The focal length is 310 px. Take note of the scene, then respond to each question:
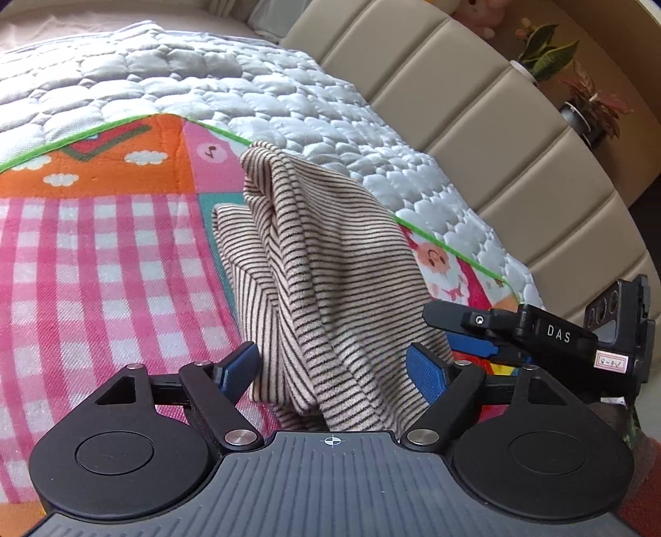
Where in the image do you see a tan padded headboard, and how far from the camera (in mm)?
(475, 103), 565 mm

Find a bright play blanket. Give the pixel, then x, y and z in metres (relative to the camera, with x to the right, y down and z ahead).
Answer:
(91, 256), at (-0.158, -0.011, 0.158)

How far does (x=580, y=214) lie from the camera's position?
529 mm

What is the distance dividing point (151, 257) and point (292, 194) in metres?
0.116

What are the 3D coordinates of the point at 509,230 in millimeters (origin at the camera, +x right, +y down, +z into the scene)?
(416, -100, 636)

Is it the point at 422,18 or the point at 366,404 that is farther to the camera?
the point at 422,18

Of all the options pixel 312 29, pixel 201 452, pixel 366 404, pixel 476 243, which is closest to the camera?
pixel 201 452

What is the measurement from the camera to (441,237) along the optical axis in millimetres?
468

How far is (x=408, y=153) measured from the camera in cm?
60.4

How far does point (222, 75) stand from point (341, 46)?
1.362ft

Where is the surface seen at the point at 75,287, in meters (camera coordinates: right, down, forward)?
(-0.155, 0.009, 0.139)

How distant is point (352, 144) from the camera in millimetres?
471

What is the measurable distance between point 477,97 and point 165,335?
0.723m

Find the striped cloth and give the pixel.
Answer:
[314, 289]

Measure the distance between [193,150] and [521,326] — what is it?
29.5cm

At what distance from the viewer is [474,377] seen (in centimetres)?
8.9

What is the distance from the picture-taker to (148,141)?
0.232 metres

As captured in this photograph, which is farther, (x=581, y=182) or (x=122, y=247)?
(x=581, y=182)

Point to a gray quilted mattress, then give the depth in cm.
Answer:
(231,87), 39.3 cm

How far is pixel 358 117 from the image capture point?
1.879 feet

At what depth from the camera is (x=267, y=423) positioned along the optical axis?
6.45 inches
